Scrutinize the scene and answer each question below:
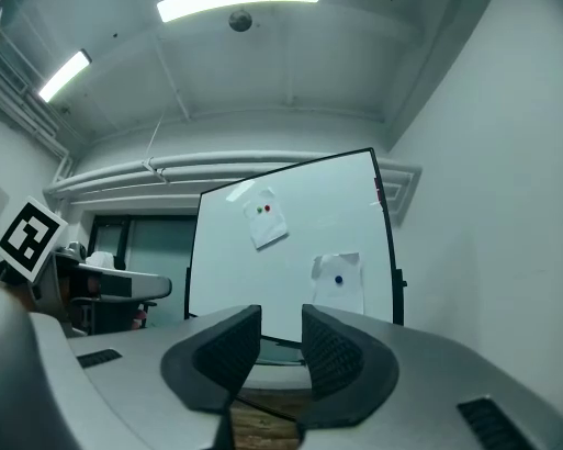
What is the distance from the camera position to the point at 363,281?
58.8 cm

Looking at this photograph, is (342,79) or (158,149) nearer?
(342,79)

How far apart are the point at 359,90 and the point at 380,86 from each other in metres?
0.289

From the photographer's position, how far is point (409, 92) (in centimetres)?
127.3

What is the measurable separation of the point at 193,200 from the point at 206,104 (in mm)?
1421

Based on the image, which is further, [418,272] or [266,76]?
[266,76]

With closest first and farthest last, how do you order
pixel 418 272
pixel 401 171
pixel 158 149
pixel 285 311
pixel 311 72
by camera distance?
1. pixel 285 311
2. pixel 418 272
3. pixel 401 171
4. pixel 311 72
5. pixel 158 149

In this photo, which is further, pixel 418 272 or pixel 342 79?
pixel 342 79

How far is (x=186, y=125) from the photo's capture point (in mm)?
2016

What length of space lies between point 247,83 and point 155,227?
2313mm

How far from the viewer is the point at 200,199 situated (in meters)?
1.202

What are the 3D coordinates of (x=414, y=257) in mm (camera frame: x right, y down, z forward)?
(1301, 322, 1351)

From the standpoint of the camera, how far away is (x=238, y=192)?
1.021m

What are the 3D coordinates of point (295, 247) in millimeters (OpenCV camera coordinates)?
(65, 104, 754)

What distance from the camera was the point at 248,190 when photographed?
3.241ft

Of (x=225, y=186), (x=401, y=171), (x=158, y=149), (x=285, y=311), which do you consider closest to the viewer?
(x=285, y=311)

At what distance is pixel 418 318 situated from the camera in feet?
3.706

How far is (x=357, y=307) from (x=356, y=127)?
2.299m

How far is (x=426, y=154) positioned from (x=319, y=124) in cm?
135.0

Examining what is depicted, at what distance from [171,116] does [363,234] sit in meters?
3.036

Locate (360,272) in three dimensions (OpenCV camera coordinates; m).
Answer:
(0.310, 0.189, 0.602)

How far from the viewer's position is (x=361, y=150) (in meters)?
0.728

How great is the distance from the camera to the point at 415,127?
1.309 metres
